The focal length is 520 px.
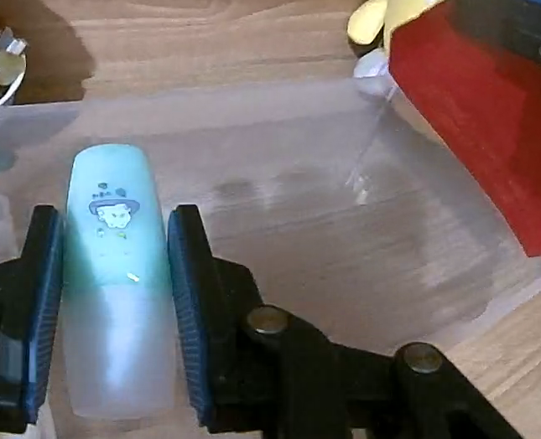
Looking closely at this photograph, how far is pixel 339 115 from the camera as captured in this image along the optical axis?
319 mm

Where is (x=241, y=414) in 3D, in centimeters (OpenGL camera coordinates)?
(-0.3, -3.0, -7.5)

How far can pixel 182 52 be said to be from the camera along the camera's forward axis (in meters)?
0.372

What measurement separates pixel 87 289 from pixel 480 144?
0.165m

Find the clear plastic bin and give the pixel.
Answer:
[413, 263]

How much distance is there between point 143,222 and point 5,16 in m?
0.249

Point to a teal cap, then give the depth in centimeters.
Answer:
(117, 255), 10.9 centimeters

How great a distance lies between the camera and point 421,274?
0.321m

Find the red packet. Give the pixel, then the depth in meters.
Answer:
(495,137), 0.196 meters

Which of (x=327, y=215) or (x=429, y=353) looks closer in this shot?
(x=429, y=353)

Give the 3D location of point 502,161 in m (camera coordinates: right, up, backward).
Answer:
(0.098, 0.018, -0.199)

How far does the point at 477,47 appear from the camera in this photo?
18.1 cm

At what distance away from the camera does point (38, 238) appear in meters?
0.098

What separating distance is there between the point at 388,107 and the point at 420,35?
0.143m

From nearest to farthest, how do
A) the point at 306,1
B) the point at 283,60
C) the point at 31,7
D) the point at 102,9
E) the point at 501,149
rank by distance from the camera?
the point at 501,149 < the point at 31,7 < the point at 102,9 < the point at 306,1 < the point at 283,60

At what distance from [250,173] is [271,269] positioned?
0.068 metres

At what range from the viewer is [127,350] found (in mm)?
102

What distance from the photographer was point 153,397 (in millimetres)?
104

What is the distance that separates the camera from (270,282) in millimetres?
283

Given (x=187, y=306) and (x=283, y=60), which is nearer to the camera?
(x=187, y=306)
